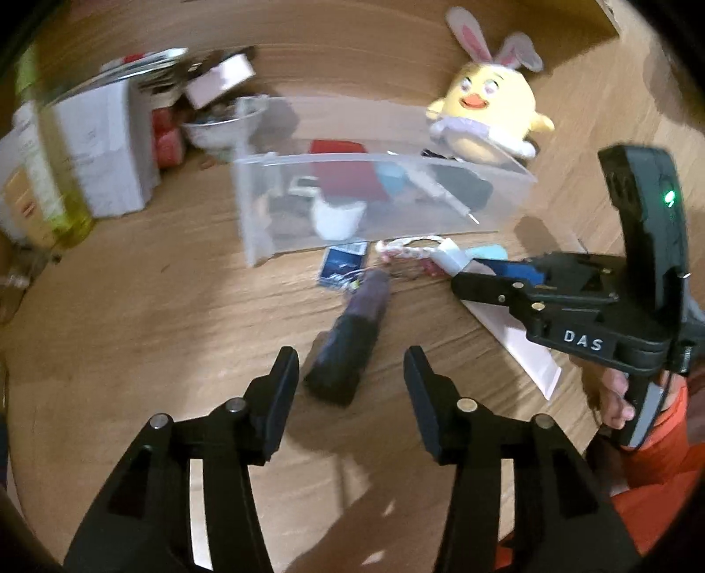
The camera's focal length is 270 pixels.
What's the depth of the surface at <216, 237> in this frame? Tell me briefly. The surface at <216, 237> sits 19.1 centimetres from the camera.
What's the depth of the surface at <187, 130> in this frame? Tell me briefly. The surface at <187, 130> sits 21.9 centimetres from the camera.
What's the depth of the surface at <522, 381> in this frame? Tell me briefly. The surface at <522, 381> sits 15.8 centimetres from the camera.
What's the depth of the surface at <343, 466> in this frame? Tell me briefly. The surface at <343, 466> sits 11.4 centimetres from the camera.
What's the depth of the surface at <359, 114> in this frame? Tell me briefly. The surface at <359, 114> sits 25.8 centimetres from the camera.
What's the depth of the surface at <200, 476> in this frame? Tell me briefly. The surface at <200, 476> sits 9.5 centimetres from the camera.
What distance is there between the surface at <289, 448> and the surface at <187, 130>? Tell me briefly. As the crow flies, the surface at <289, 448> to the surface at <187, 130> is 30.9 centimetres.
